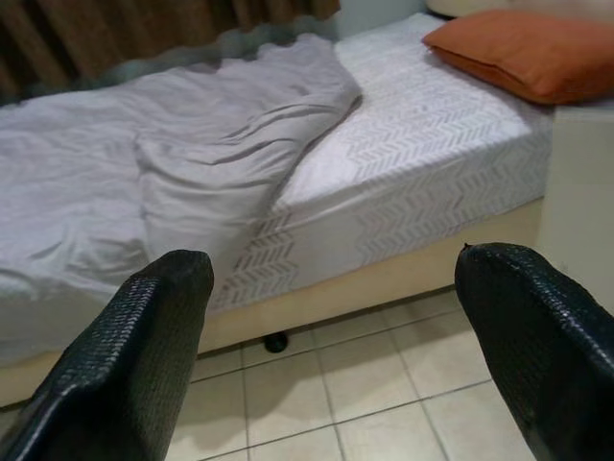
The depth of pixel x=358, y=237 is 78.0 cm.
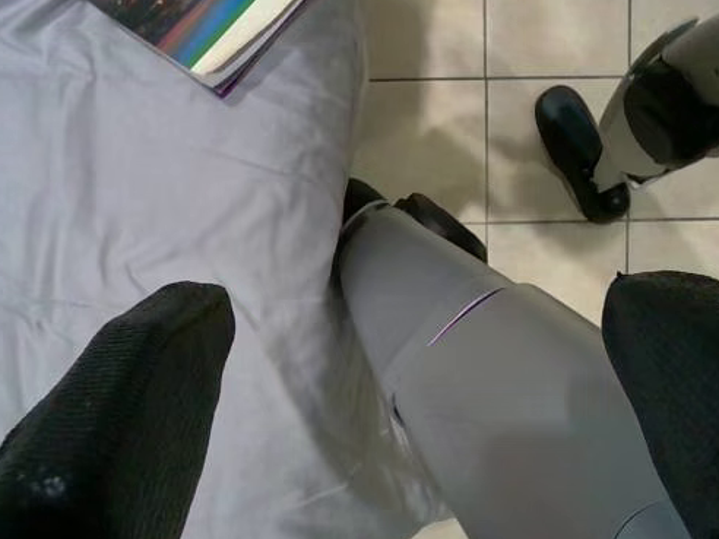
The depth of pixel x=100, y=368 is 7.1 cm.
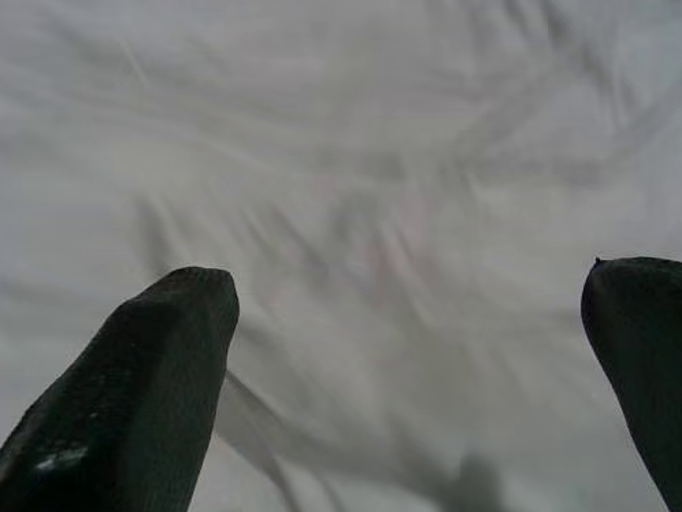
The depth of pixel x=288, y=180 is 28.3 cm.
